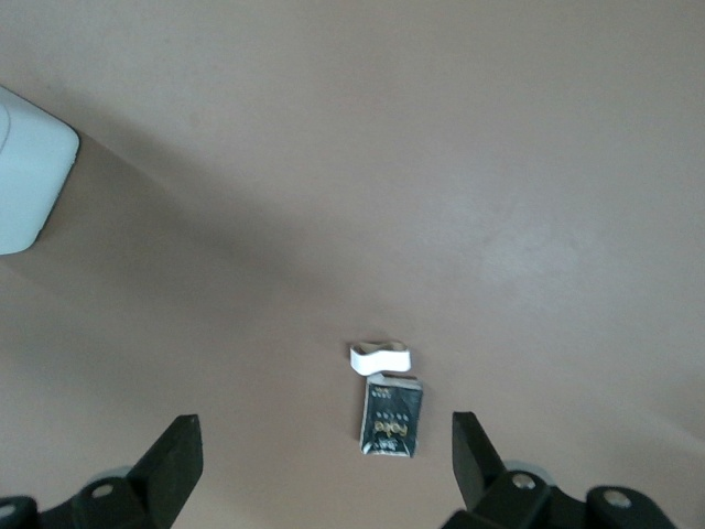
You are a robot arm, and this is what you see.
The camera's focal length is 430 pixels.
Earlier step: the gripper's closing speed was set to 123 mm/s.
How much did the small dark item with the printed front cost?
Can't tell from the photo
how far between the packet located at 391,416 and point 327,373
about 7.7cm
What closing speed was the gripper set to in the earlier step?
The gripper's closing speed was set to 123 mm/s.
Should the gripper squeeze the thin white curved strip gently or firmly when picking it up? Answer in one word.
Gently
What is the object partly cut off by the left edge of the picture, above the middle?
A pale, round-cornered object
